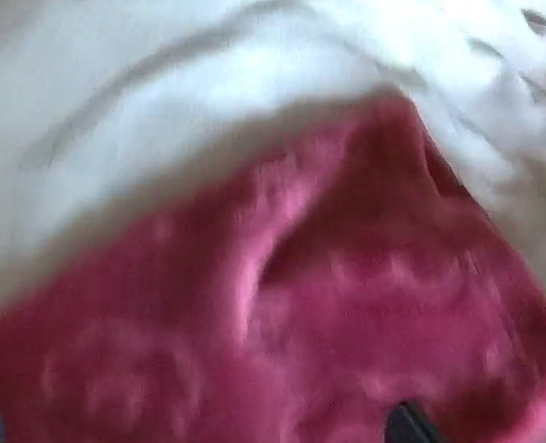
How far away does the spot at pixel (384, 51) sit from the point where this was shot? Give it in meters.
Approximately 0.23 meters
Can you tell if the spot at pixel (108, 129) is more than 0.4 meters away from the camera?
No
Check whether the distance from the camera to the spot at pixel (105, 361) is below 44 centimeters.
Yes
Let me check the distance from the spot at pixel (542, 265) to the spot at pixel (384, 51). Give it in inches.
Approximately 5 inches
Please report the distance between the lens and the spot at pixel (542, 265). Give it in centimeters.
Approximately 20 centimeters
